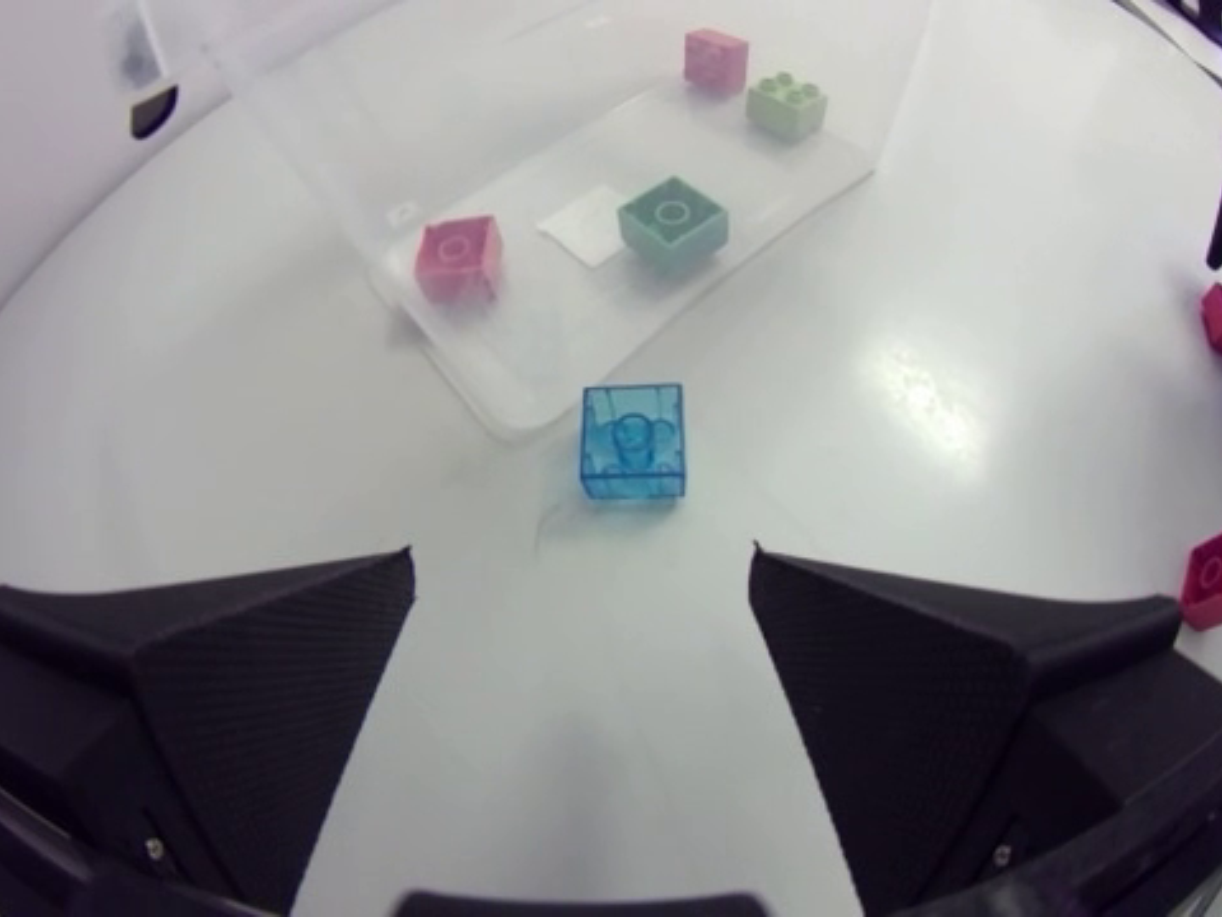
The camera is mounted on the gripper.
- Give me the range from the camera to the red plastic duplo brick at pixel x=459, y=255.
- 220 mm
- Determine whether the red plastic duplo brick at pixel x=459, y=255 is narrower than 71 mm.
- yes
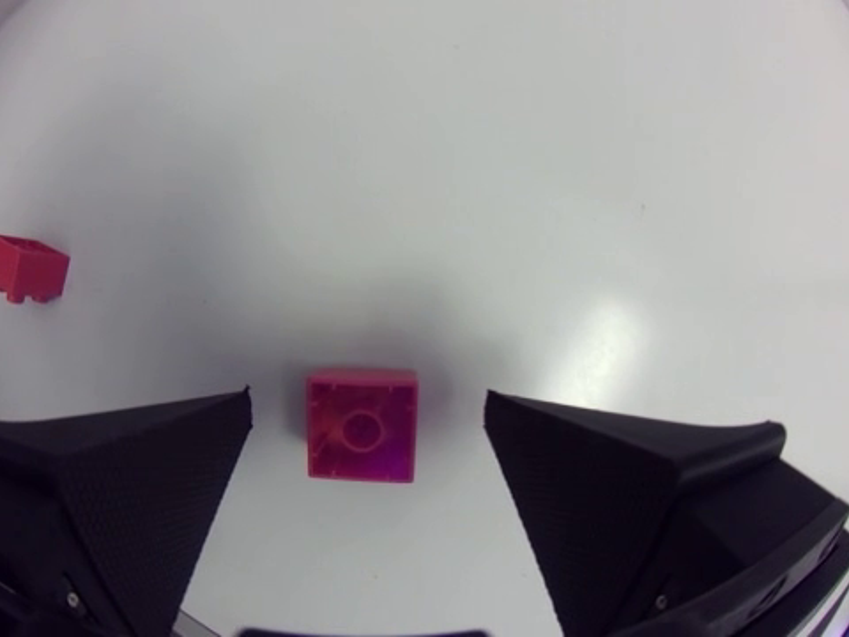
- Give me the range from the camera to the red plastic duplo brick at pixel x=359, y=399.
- 113 mm
